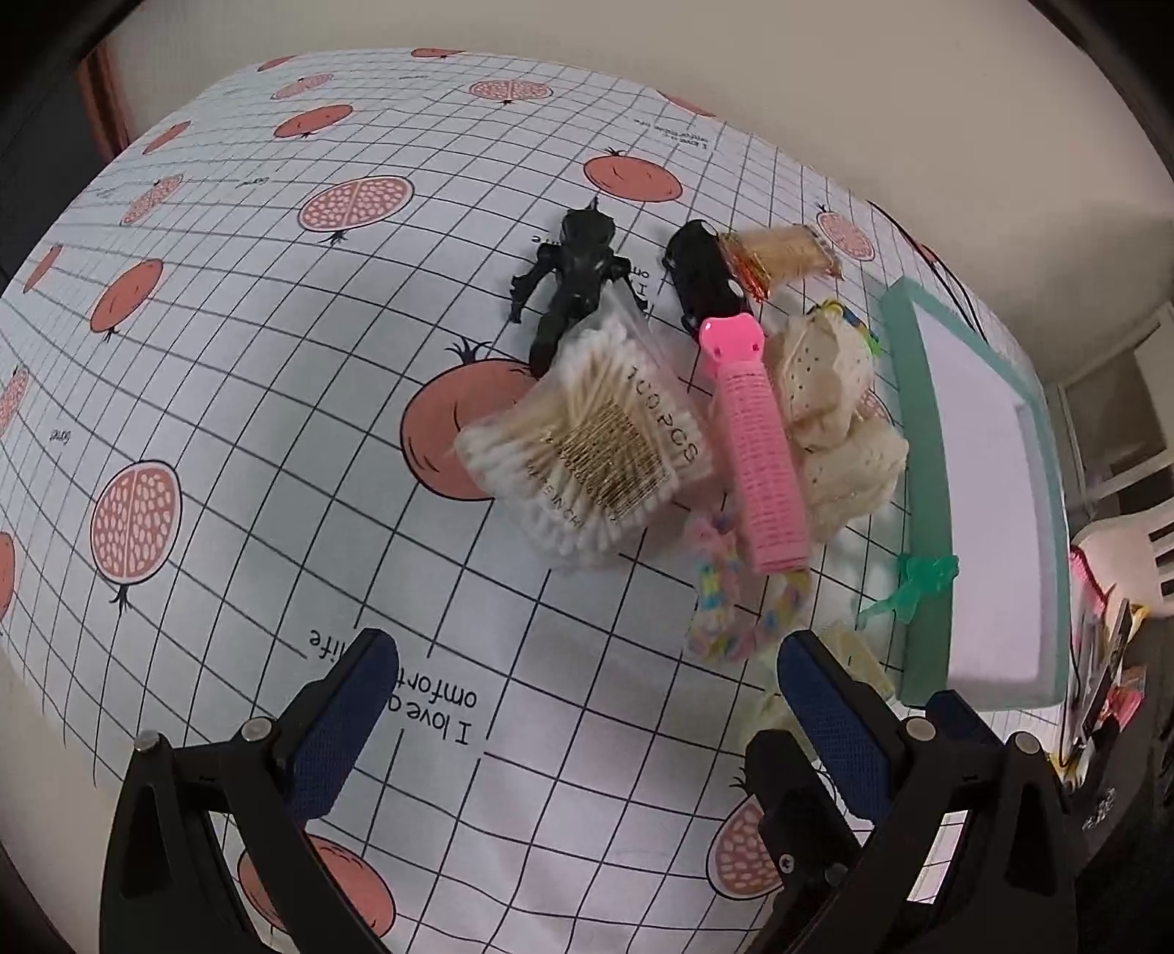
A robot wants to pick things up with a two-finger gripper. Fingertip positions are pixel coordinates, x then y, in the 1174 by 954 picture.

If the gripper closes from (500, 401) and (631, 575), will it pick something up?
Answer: Yes

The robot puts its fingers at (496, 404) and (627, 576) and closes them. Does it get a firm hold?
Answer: Yes

